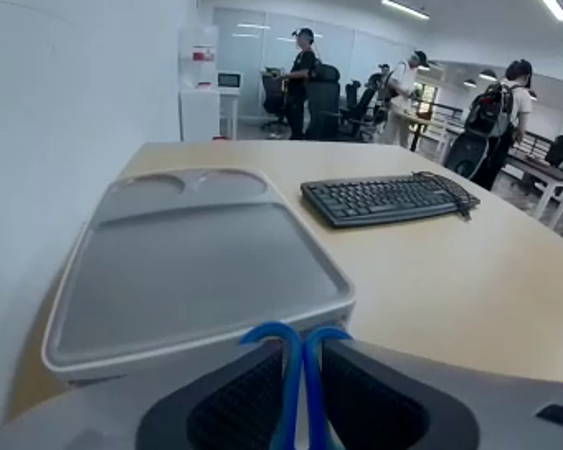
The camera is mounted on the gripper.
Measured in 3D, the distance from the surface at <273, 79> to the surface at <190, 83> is 2.844 metres.
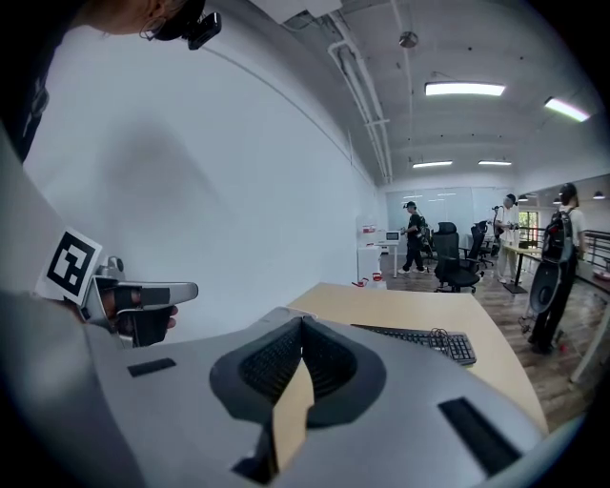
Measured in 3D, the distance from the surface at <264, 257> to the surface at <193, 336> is 0.419 metres.
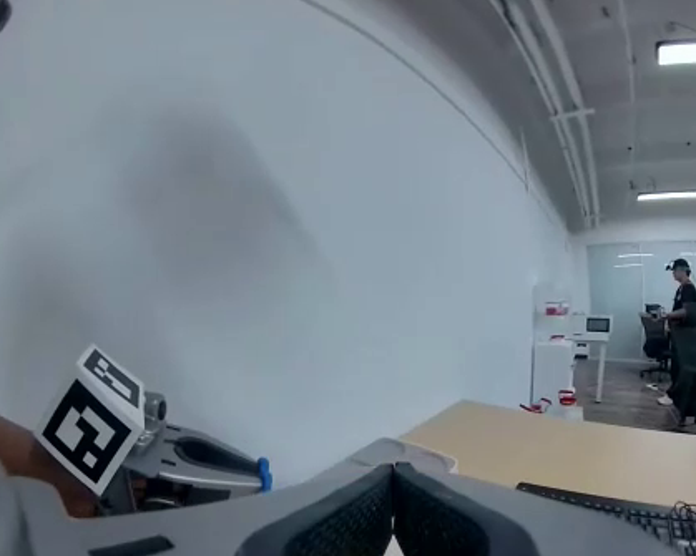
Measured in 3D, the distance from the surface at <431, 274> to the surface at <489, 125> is 1.278 metres.
